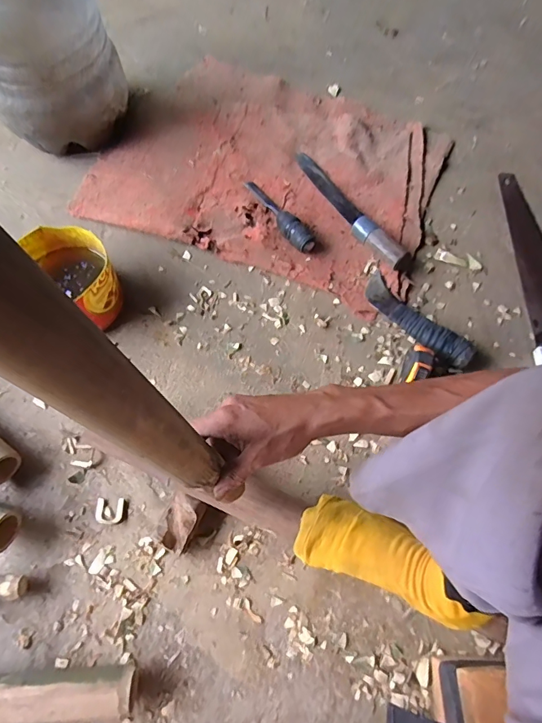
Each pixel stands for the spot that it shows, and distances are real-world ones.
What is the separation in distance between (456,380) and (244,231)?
50.0 cm

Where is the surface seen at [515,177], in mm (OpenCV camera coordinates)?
(444, -334, 809)

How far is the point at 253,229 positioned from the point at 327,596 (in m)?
0.562

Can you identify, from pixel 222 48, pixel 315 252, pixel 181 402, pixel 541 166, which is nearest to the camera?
pixel 181 402

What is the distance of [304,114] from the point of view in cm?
86.7

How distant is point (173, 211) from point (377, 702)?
0.758 meters

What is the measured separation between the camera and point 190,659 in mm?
526

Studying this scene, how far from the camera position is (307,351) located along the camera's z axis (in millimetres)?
687

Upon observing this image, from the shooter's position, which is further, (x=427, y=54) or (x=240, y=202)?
(x=427, y=54)

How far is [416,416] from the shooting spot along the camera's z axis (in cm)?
35.7

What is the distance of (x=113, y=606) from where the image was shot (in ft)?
1.787

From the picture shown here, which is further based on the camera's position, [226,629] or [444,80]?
[444,80]

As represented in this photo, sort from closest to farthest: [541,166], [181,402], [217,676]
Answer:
[217,676] → [181,402] → [541,166]

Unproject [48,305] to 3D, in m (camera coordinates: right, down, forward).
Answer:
(-0.076, -0.019, 0.151)

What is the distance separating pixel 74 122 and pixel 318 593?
0.817 metres

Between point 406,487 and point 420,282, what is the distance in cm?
47.6

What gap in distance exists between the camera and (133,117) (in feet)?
2.881

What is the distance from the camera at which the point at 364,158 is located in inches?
32.90

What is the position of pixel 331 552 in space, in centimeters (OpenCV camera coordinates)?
(6.6, 21.0, 48.9)

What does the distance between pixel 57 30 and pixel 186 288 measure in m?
0.420

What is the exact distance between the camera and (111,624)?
21.14 inches

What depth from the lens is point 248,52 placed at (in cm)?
102.5

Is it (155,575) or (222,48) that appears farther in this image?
(222,48)
